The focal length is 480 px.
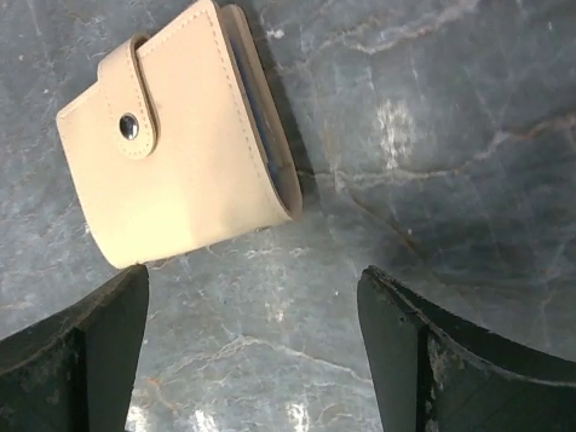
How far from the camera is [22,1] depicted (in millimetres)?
229

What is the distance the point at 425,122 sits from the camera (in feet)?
0.455

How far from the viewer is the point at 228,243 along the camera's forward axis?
0.192m

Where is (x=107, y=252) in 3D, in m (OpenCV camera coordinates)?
(-0.082, 0.016, 0.210)

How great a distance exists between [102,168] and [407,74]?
0.129 meters

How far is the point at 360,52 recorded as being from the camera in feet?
0.472

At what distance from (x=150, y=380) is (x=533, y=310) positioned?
190mm

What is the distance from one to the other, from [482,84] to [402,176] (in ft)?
0.109

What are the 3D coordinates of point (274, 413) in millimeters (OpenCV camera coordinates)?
(-6, 84, 201)

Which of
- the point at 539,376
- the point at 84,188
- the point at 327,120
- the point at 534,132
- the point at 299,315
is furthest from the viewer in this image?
the point at 84,188

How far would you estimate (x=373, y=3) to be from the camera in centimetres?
13.8

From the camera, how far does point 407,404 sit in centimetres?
10.5

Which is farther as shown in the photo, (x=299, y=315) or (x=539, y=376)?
(x=299, y=315)

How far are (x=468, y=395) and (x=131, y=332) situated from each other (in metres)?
0.089

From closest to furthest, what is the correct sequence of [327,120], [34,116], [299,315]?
[327,120], [299,315], [34,116]

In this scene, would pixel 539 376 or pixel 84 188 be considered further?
pixel 84 188

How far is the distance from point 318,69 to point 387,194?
0.148 feet

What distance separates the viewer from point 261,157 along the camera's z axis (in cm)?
15.2

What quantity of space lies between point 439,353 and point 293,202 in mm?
85

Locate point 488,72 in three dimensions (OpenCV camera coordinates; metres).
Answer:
(0.052, -0.037, 0.127)

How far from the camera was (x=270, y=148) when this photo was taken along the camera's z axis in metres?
0.159

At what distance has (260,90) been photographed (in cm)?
15.9

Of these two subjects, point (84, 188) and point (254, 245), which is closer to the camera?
point (254, 245)
